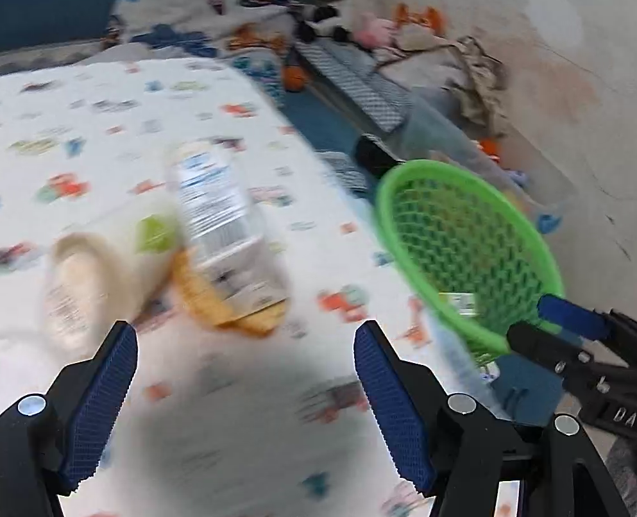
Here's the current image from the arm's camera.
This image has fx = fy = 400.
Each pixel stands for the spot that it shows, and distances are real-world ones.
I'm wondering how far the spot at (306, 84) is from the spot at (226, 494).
51.8 in.

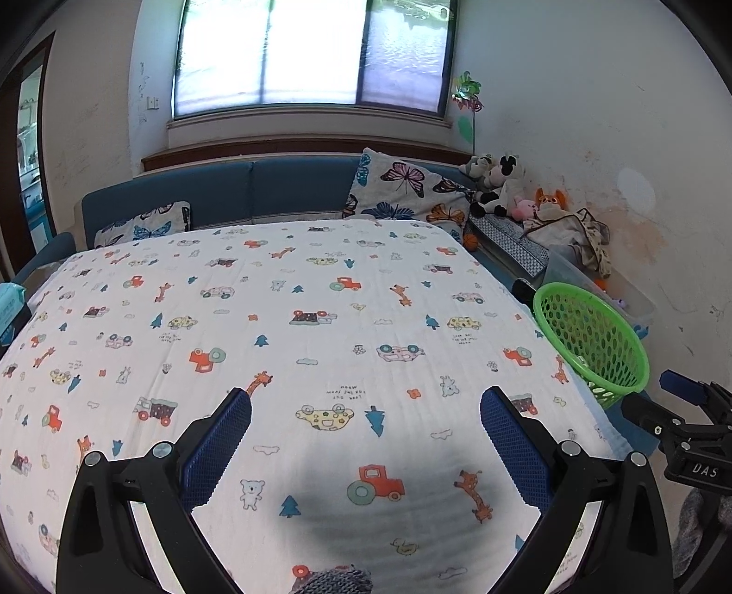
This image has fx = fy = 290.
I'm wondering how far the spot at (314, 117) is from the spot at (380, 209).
40.1 in.

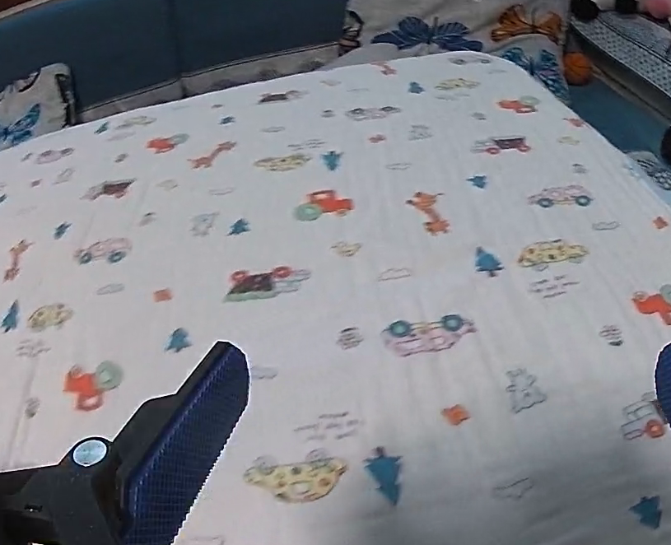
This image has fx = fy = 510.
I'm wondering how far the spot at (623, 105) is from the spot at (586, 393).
42.6 in.

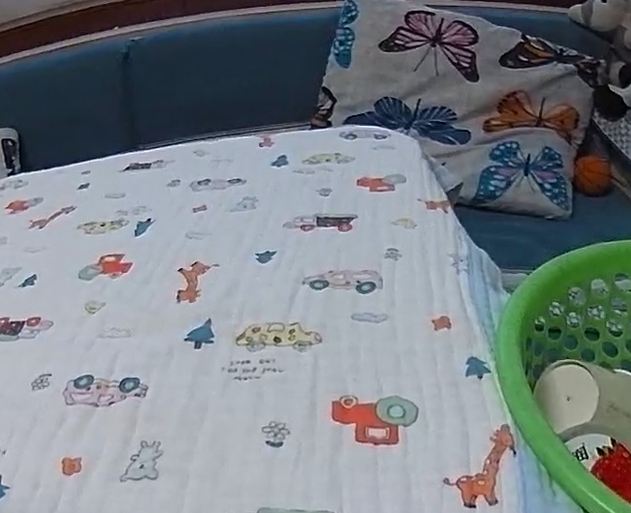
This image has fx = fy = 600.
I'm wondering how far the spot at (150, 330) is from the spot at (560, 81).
44.8 in.

